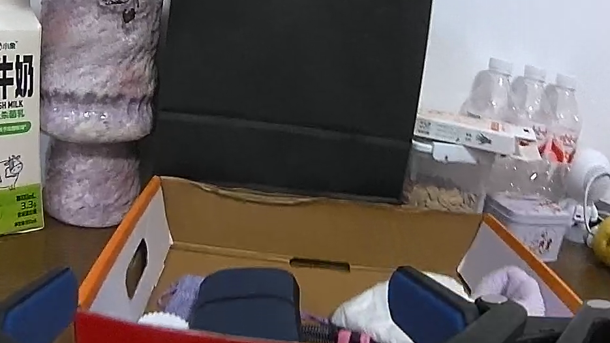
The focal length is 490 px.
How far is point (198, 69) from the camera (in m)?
0.45
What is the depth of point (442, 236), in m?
0.44
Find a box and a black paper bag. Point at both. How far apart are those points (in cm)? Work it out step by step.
Box: at (339, 247), depth: about 44.9 cm
Black paper bag: at (292, 53), depth: about 44.8 cm
Offset across the image: about 18.9 cm
Depth offset = 44.9 - 44.8 = 0.1 cm
Distance = sqrt(offset across the image^2 + depth offset^2) = sqrt(18.9^2 + 0.1^2) = 18.9 cm
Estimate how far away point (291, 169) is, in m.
0.47
